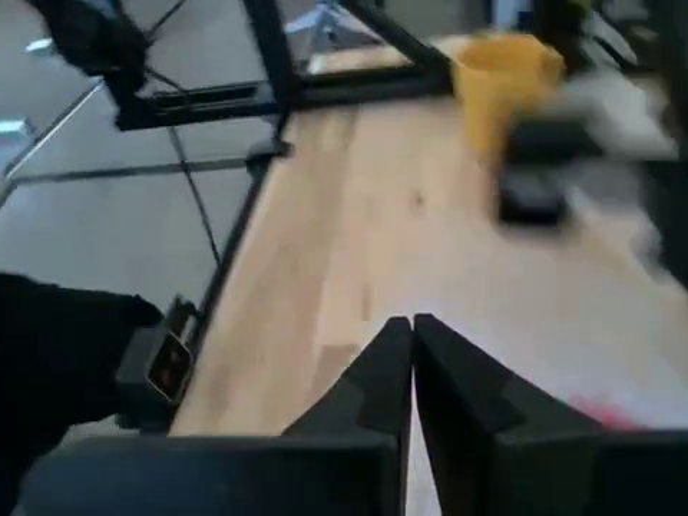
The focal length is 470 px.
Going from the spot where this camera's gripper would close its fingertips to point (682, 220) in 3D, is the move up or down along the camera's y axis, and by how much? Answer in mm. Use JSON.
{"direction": "up", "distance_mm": 31}

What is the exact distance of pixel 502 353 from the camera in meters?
0.340

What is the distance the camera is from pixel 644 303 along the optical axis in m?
0.345

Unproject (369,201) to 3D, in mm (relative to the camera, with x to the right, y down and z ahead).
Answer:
(27, -60, 494)

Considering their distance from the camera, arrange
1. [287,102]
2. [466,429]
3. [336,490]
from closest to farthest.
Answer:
[336,490] < [466,429] < [287,102]

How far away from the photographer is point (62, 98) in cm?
226.1

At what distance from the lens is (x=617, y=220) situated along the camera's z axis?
409 mm

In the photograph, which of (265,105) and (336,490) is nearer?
(336,490)

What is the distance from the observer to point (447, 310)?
377 millimetres

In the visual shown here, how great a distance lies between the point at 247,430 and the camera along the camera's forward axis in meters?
0.338

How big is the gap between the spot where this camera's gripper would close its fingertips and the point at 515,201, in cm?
9.3

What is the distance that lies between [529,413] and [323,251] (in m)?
0.396

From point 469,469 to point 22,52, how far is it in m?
3.494

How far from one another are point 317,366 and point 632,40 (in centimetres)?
52.6

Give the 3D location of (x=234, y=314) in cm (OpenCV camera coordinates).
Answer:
(-9.6, 5.0, 41.8)

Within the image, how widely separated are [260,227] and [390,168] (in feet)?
0.526

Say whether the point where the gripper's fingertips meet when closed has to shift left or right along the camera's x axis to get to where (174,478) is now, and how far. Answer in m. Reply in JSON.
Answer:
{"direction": "left", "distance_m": 0.029}

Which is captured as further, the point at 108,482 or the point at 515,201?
the point at 515,201

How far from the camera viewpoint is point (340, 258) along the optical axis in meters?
0.442

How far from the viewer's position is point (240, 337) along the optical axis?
0.399 metres

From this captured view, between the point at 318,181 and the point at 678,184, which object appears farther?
the point at 318,181

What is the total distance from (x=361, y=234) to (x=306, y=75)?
295mm

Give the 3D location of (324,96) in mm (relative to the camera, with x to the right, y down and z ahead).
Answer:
(-26, -220, 636)

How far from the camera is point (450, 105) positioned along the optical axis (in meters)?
0.599

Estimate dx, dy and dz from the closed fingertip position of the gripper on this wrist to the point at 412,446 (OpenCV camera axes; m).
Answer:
(0.028, 0.107, 0.199)

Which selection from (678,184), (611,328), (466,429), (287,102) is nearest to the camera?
(466,429)

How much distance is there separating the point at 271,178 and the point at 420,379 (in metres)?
0.497
